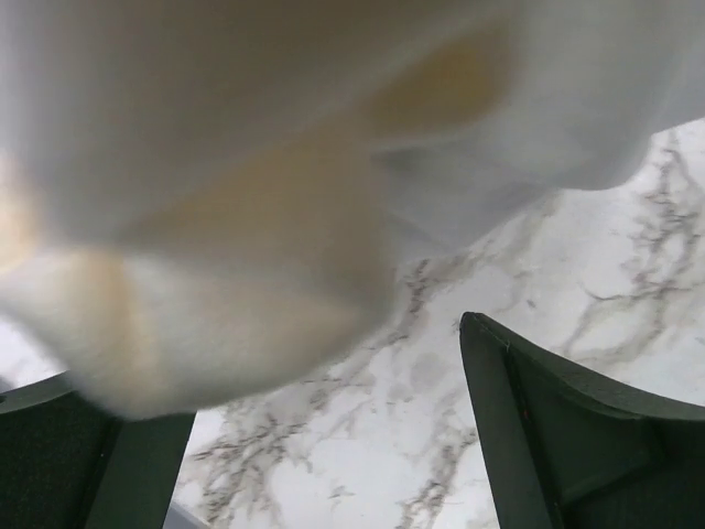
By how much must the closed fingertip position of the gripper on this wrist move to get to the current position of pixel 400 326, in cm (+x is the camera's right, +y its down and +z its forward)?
(3.6, 1.9, 13.9)

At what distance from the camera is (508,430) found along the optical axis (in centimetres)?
10.6

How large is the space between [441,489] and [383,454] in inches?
1.80

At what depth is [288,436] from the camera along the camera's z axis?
1.024ft

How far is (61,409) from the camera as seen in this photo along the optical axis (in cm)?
7.3

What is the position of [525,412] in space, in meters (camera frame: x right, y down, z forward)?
(0.038, 0.032, 0.096)

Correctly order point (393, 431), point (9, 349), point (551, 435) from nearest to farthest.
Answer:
point (551, 435) → point (393, 431) → point (9, 349)

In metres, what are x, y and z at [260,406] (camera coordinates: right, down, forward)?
(-0.070, 0.098, 0.313)

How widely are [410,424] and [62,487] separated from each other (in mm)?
249

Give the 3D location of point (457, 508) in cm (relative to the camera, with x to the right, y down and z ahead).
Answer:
(7.0, 16.4, 29.6)

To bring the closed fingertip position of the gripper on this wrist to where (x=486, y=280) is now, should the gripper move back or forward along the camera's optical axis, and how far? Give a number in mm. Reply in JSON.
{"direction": "forward", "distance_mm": 126}

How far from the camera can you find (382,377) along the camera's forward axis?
29.5 cm

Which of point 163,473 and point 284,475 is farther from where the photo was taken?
point 284,475

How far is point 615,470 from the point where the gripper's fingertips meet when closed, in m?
0.098

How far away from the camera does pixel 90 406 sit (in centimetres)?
8.2

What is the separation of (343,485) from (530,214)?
0.743 feet

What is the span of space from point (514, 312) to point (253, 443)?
0.683 ft

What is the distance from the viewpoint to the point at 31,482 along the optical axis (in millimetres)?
66

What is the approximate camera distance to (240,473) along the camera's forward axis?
1.057 feet

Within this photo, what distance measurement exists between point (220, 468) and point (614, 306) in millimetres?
297

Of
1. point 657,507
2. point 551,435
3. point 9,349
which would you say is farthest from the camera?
point 9,349

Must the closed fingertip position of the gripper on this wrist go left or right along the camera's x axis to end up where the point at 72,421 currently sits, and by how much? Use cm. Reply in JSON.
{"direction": "left", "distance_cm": 4.3}

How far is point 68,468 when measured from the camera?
0.244 feet

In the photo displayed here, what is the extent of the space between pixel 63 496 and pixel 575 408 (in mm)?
89

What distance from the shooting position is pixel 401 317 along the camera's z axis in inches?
11.33

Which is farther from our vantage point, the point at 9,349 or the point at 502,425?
the point at 9,349
